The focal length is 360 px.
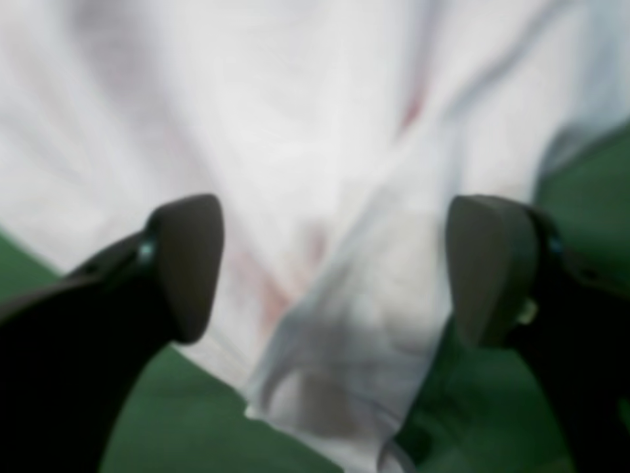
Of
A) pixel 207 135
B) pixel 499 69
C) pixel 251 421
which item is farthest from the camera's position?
pixel 251 421

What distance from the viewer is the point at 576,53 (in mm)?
111

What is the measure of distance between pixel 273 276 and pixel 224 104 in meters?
0.076

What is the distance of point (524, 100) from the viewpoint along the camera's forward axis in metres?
0.121

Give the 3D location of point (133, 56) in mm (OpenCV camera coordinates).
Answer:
(-73, -72, 148)

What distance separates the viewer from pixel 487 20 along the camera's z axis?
0.114m

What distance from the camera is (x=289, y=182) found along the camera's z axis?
150mm

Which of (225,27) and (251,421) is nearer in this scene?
(225,27)

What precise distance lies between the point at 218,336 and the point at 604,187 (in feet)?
0.600

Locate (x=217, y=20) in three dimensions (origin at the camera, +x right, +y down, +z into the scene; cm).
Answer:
(-3.6, -8.1, 13.7)

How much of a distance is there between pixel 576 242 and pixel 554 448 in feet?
0.348

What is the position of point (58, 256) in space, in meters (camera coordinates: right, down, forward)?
(-0.131, 0.010, 0.190)

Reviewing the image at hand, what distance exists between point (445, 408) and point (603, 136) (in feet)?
0.456

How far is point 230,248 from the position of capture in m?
0.166

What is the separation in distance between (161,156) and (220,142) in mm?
29

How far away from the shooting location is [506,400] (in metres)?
0.164

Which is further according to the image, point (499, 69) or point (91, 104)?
point (91, 104)

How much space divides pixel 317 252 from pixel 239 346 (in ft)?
0.213

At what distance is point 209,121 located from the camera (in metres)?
0.150

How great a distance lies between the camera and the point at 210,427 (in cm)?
21.1

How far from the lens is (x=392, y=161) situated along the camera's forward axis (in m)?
0.132

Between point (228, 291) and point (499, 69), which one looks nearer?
point (499, 69)

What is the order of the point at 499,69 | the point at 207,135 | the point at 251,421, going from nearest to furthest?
1. the point at 499,69
2. the point at 207,135
3. the point at 251,421
